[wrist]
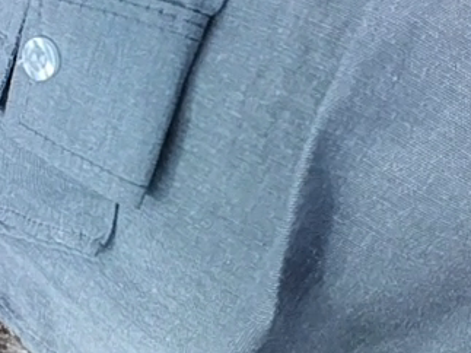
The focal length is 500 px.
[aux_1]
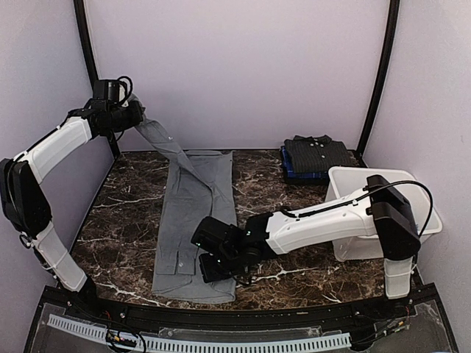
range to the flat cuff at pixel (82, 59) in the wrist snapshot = 13cm
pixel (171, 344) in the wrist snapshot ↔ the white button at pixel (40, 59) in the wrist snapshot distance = 9cm
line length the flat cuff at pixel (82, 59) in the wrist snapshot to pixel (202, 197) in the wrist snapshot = 5cm
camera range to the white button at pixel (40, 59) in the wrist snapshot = 13cm
